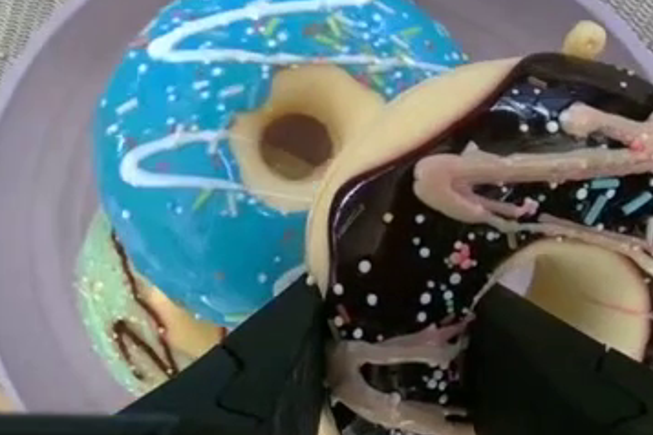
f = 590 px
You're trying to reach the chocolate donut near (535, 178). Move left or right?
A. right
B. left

A

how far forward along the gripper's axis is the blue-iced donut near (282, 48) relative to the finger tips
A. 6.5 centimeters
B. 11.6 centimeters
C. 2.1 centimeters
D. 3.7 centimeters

C

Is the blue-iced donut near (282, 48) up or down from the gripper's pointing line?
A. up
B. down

A

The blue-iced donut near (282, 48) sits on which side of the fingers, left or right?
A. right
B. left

B

